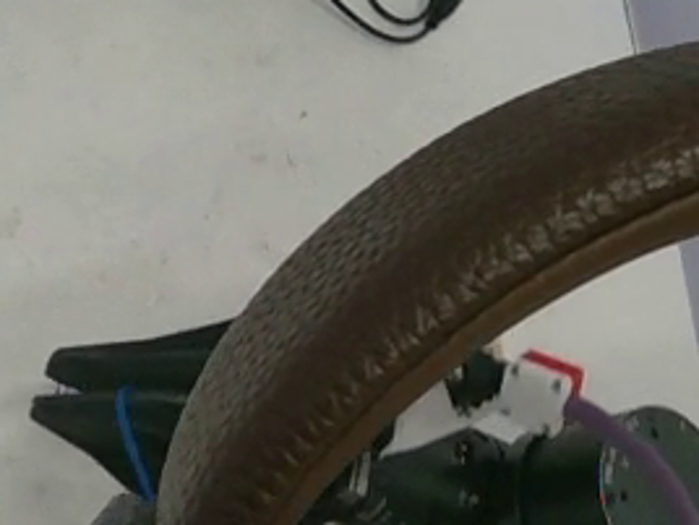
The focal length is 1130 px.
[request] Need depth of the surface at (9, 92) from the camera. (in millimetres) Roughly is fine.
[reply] 525
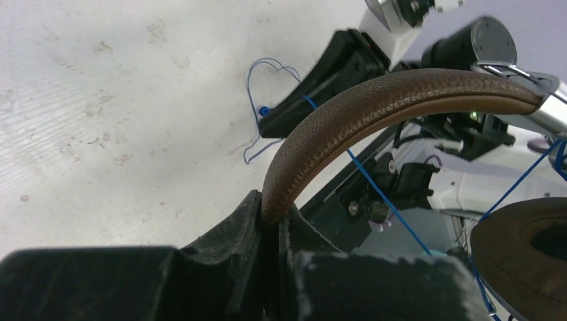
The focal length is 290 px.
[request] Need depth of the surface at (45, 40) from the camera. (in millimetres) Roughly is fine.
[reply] 308
